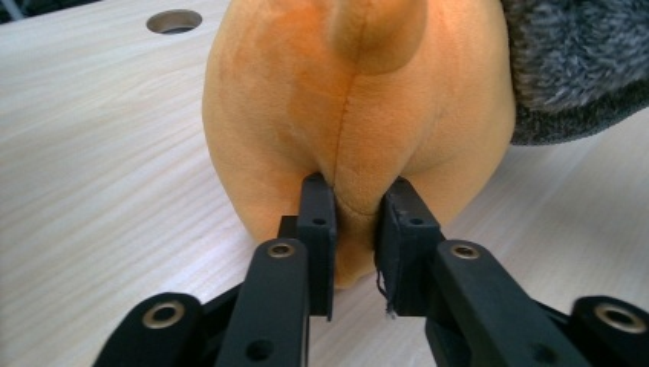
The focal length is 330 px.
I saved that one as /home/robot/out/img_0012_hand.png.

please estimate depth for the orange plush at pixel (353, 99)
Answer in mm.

86 millimetres.

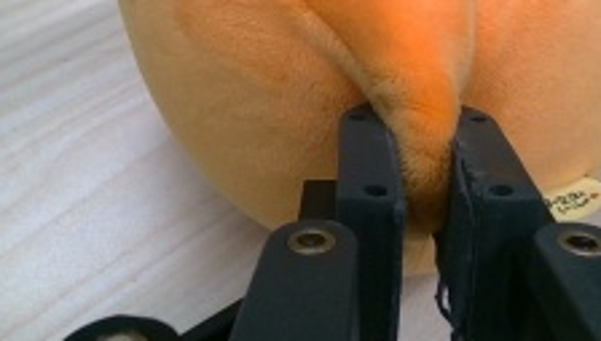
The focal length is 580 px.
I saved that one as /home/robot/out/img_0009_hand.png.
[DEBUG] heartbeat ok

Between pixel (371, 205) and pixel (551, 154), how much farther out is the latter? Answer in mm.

40 millimetres.

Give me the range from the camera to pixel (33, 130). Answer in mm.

179 millimetres.

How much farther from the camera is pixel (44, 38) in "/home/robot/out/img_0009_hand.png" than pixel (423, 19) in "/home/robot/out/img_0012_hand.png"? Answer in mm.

110 millimetres.

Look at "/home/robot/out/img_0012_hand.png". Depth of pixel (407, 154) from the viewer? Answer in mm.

85 millimetres.

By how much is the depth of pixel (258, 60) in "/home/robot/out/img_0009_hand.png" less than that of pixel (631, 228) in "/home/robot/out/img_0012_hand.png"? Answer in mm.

86 millimetres.

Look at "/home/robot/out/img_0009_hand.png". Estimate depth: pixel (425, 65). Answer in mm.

88 millimetres.

